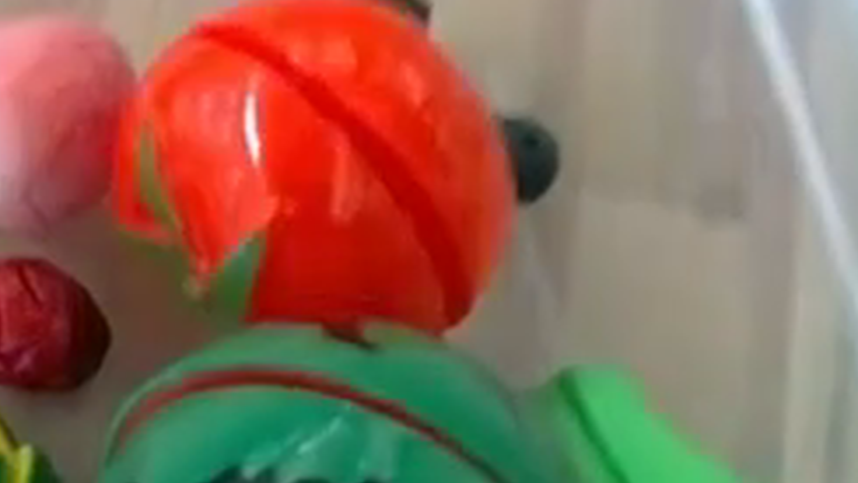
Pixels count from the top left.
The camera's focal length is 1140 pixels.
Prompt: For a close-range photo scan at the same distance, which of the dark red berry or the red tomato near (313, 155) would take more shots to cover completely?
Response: the red tomato

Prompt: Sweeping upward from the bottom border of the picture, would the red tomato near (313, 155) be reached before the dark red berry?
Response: no

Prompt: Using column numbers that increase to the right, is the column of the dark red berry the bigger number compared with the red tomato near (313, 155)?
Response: no

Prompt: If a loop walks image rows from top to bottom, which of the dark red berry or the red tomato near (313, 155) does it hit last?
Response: the dark red berry

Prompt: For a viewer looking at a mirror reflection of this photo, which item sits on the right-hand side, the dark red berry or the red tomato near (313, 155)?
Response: the dark red berry

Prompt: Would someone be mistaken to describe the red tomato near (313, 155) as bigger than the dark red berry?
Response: no

